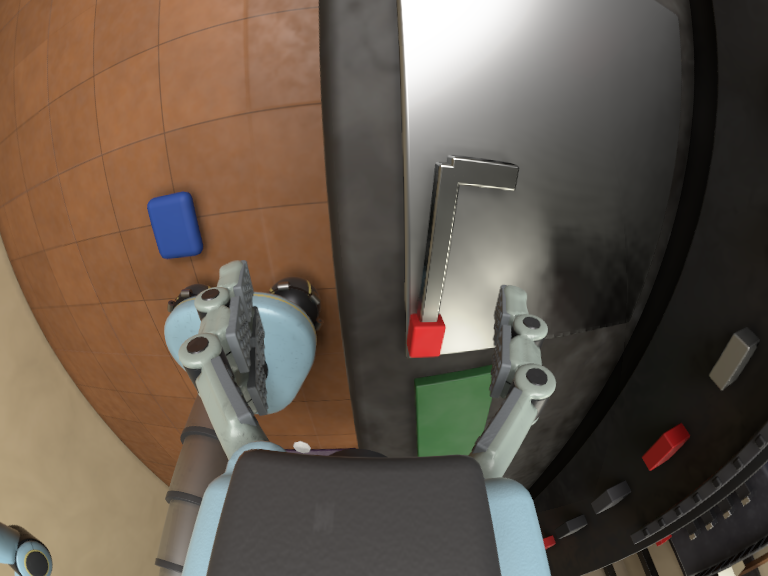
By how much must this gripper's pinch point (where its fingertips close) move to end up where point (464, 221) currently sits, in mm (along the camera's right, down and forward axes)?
(57, -49, 49)

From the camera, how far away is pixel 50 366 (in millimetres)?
1024

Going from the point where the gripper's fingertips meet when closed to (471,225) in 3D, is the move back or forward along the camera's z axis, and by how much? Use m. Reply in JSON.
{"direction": "forward", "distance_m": 0.051}

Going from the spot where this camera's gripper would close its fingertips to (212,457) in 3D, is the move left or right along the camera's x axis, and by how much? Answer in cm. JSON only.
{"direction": "left", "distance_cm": 36.9}

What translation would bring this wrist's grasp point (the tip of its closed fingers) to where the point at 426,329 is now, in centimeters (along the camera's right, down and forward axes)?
(3.4, 2.3, 6.9)

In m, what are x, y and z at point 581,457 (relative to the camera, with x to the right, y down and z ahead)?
(0.292, 0.251, 0.343)

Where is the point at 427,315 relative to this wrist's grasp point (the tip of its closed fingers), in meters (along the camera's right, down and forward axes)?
(0.035, 0.014, 0.070)

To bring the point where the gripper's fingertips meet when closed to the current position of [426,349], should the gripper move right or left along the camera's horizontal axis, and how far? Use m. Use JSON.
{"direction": "right", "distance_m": 0.036}

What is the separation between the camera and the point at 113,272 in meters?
0.91

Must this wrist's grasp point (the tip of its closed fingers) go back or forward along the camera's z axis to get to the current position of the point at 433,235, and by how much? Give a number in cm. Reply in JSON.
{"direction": "forward", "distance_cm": 4.0}

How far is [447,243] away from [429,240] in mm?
11

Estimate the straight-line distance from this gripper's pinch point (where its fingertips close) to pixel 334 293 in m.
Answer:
0.93

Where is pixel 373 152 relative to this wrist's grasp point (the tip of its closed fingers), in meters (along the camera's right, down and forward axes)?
(-0.002, -0.088, 0.029)

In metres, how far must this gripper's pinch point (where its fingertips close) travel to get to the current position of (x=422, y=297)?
0.07

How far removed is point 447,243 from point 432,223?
0.65 inches

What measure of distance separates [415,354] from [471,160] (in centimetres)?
14.1

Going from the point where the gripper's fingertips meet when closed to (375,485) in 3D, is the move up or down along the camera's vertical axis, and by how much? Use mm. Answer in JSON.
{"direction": "down", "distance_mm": 16}

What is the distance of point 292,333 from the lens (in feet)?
2.66

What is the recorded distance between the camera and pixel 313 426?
1.45 metres

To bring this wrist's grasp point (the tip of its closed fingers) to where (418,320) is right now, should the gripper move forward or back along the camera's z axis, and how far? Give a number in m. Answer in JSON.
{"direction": "forward", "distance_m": 0.075}
